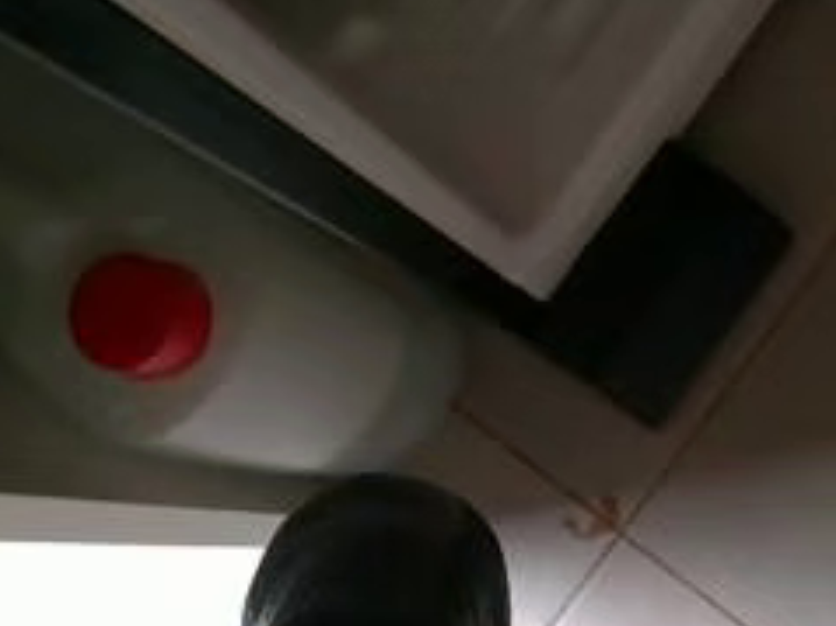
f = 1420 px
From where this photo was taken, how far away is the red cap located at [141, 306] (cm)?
around 45.3cm

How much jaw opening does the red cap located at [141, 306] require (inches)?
around 1.7in

